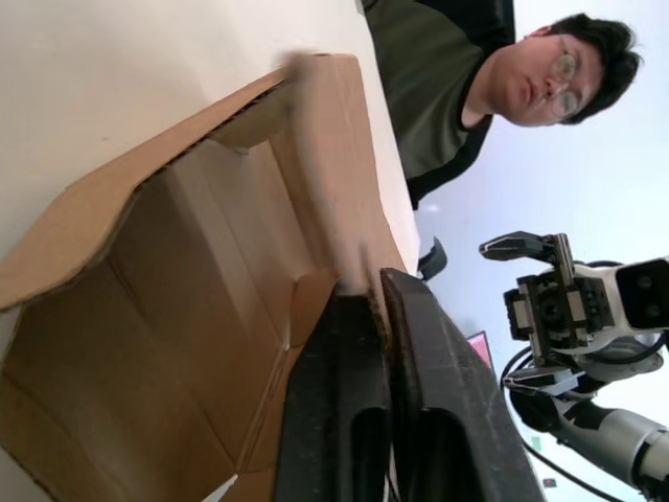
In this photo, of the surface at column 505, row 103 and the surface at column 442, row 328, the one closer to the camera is the surface at column 442, row 328.
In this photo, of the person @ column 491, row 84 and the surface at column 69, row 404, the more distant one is the person @ column 491, row 84.
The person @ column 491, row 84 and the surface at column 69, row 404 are 971 millimeters apart.
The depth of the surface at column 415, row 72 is 904 millimeters.
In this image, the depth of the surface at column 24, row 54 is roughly 99 millimeters.
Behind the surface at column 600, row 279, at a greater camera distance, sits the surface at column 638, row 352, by 50 millimeters.
